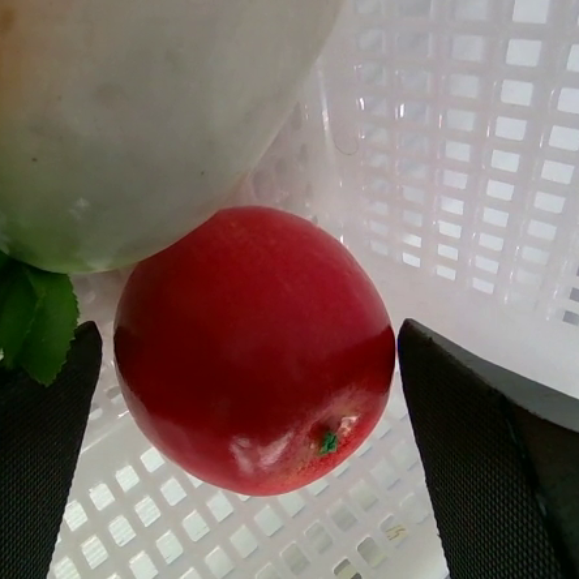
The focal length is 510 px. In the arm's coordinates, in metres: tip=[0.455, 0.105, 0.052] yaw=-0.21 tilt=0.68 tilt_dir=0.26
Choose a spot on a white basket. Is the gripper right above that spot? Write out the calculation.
White basket: pixel (510, 110)
Where the gripper would land: (243, 326)
Error right in the picture ≈ 0.066 m
Error up in the picture ≈ 0.059 m
Picture right, in the arm's axes = (cos(yaw), sin(yaw)) = (cos(-0.21), sin(-0.21)) = (0.978, -0.208)
Picture up, in the arm's axes = (-sin(yaw), cos(yaw)) = (0.208, 0.978)
Move = error right · picture right + error up · picture up = 0.066 · (0.978, -0.208) + 0.059 · (0.208, 0.978) = (0.077, 0.044) m
Target = tip + move = (0.455, 0.105) + (0.077, 0.044) = (0.532, 0.149) m
Length of the move = √(0.077² + 0.044²) = 0.089 m
Lined up (within 0.02 m)? 0.089 ≥ 0.02, so no
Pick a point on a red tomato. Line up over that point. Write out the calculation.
Red tomato: pixel (252, 344)
Where the gripper would land: (243, 326)
Error right in the picture ≈ -0.015 m
Error up in the picture ≈ 0.020 m (measured parallel to the ground, though from here the point appears below the landing spot)
Picture right, in the arm's axes = (cos(yaw), sin(yaw)) = (cos(-0.21), sin(-0.21)) = (0.978, -0.208)
Picture up, in the arm's axes = (-sin(yaw), cos(yaw)) = (0.208, 0.978)
Move = error right · picture right + error up · picture up = -0.015 · (0.978, -0.208) + 0.020 · (0.208, 0.978) = (-0.011, 0.023) m
Target = tip + move = (0.455, 0.105) + (-0.011, 0.023) = (0.444, 0.128) m
Length of the move = √((-0.011)² + 0.023²) = 0.025 m
Already lined up (within 0.02 m)? 0.025 ≥ 0.02, so no
